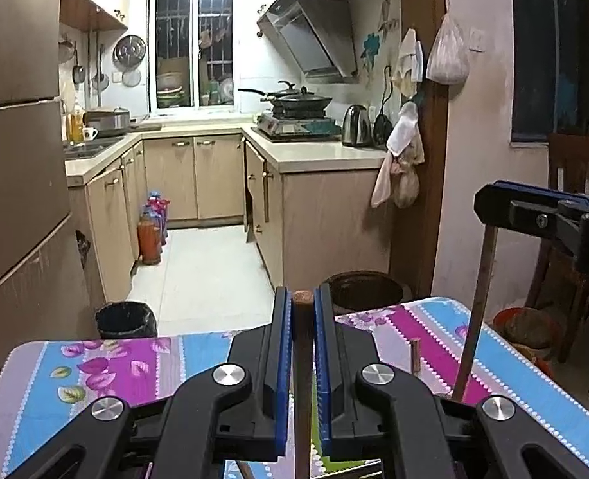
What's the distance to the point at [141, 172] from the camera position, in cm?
Approximately 265.3 centimetres.

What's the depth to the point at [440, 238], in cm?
Approximately 152.4 centimetres.

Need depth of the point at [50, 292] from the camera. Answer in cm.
Approximately 89.2 centimetres.

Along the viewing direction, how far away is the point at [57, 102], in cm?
Approximately 92.9 centimetres.

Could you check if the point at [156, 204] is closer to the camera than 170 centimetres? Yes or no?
No.

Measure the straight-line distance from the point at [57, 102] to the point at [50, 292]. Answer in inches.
Approximately 20.7 inches.

